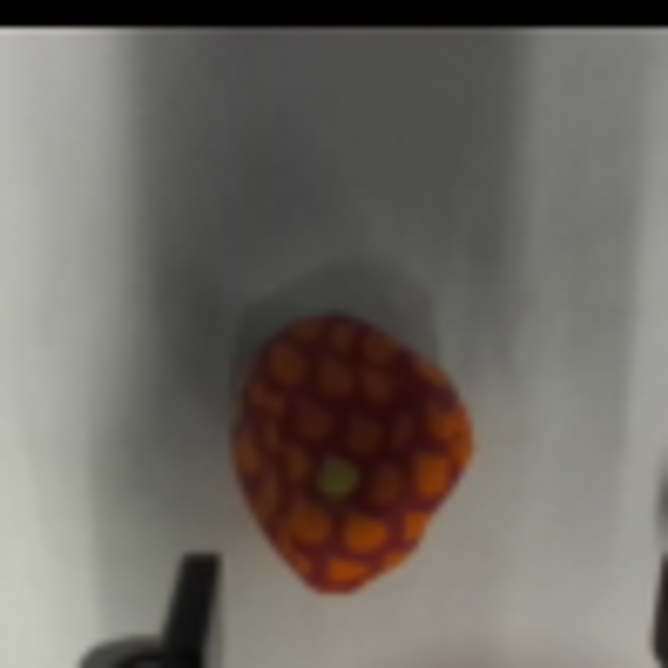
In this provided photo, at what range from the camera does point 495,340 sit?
0.818 feet

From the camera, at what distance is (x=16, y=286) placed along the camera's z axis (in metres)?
0.23

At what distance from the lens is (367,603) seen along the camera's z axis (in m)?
0.25

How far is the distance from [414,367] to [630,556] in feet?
0.36

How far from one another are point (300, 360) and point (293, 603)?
0.08m

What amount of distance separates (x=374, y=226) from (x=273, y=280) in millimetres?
33

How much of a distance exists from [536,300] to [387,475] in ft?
0.27

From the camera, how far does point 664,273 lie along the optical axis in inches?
9.96

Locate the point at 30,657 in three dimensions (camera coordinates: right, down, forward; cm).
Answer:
(-9.6, 10.2, 24.3)

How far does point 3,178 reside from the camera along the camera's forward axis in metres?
0.23

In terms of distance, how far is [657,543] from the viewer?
0.26m

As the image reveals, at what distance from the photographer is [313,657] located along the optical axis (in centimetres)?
25.2

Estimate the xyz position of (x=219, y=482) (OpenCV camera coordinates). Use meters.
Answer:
(-0.035, 0.045, 0.244)

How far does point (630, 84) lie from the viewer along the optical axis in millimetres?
248

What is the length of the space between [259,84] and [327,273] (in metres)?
0.05

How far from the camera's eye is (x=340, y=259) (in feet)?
0.80

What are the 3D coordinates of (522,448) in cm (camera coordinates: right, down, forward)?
(5.8, 3.6, 25.3)

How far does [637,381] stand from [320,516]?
115mm
